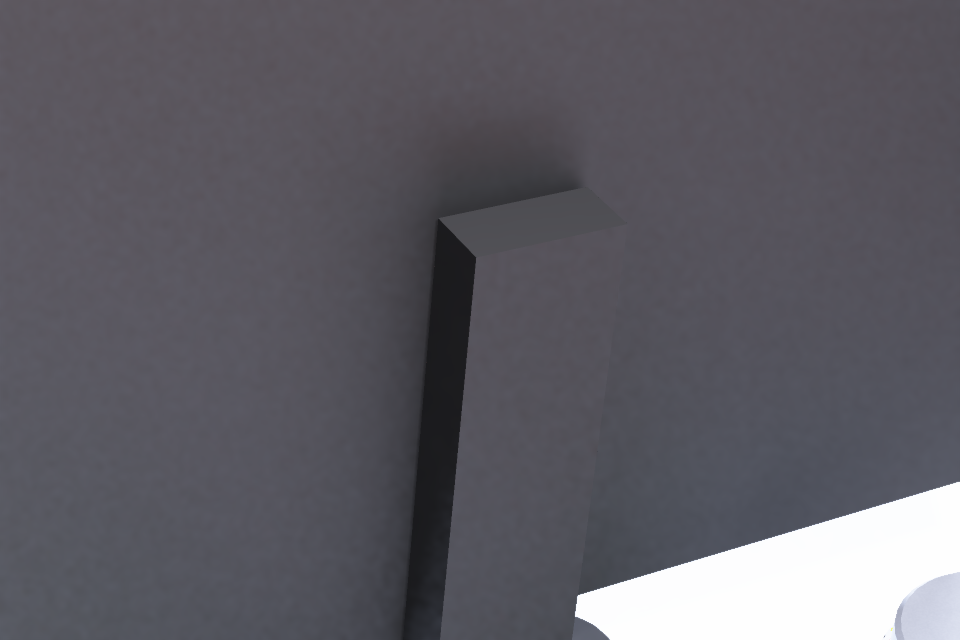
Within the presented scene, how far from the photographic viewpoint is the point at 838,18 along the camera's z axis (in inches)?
31.59

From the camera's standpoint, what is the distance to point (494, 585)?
2.710ft

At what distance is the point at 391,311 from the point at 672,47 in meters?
0.123

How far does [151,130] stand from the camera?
0.692 m

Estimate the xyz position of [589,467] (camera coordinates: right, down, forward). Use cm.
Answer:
(3.7, 5.0, 81.8)

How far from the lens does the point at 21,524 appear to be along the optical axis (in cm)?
74.5

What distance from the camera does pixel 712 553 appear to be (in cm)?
91.8

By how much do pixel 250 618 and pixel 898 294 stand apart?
0.268 meters

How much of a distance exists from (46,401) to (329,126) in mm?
118

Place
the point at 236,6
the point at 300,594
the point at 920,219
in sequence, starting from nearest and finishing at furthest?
the point at 236,6 < the point at 300,594 < the point at 920,219

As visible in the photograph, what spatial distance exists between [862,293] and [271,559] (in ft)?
0.788

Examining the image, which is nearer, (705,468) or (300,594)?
(300,594)

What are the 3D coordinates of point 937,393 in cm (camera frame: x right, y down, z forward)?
(17.7, 2.8, 93.4)

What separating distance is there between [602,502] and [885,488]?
0.457 feet

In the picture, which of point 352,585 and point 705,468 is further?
point 705,468

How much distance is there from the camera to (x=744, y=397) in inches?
34.64

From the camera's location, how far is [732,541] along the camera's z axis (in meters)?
0.920

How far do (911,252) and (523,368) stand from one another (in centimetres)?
18.3

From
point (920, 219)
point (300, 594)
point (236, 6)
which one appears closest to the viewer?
point (236, 6)

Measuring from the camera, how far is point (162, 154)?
698mm

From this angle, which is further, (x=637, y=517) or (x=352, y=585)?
(x=637, y=517)

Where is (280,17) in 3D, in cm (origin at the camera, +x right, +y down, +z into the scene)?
(-5.7, -8.7, 69.3)

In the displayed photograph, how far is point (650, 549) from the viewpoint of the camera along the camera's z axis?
89.9 cm
